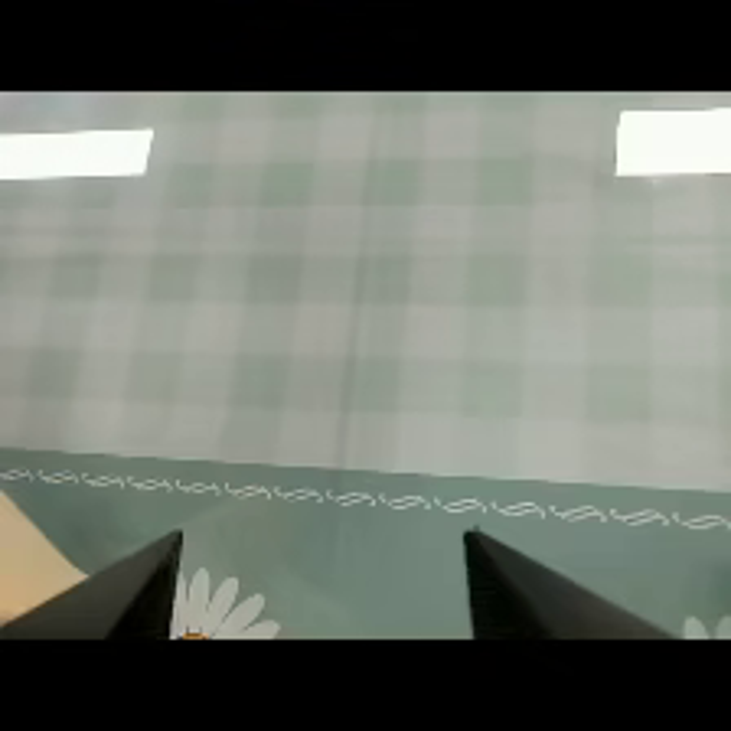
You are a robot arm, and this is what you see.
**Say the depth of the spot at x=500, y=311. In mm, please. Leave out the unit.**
498

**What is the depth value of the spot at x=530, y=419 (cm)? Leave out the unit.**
47.4

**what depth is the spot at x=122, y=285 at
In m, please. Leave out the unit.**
0.562

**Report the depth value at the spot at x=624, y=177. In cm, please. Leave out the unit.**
50.8

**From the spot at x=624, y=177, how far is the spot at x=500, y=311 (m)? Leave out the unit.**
0.126

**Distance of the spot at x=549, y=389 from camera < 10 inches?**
No

